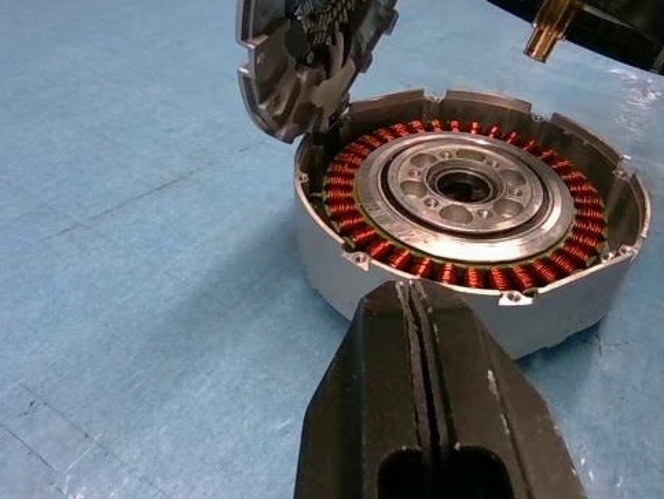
depth at pixel (209, 178)	0.197 meters.
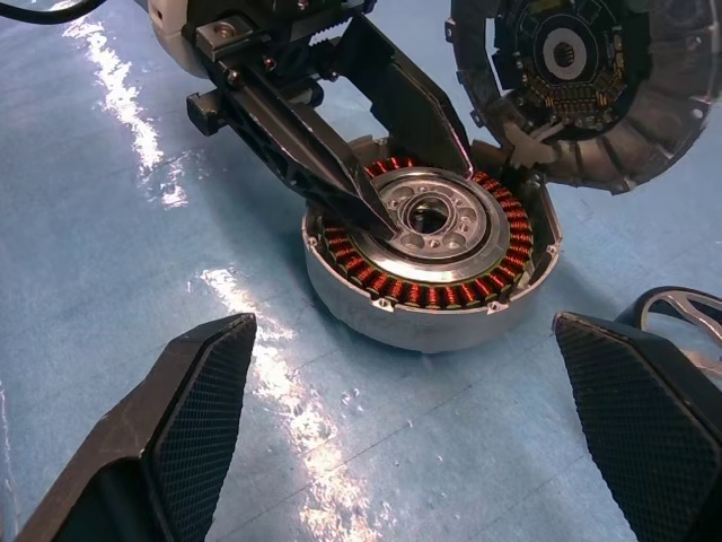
depth at the housing at pixel (433, 264)	0.154 meters.
